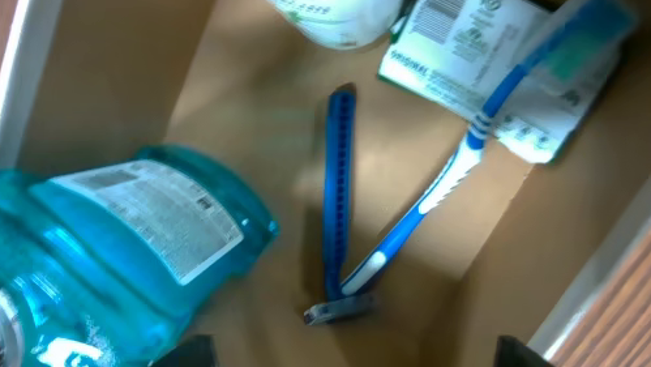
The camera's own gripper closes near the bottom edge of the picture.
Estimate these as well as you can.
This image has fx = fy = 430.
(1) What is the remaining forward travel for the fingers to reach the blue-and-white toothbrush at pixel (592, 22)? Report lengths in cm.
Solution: about 8.9 centimeters
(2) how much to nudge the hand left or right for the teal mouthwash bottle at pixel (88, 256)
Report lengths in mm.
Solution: 72 millimeters to the left
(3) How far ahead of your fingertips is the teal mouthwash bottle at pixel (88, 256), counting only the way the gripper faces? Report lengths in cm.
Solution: about 2.6 centimeters
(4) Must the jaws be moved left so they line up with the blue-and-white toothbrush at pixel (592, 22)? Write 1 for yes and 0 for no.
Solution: 0
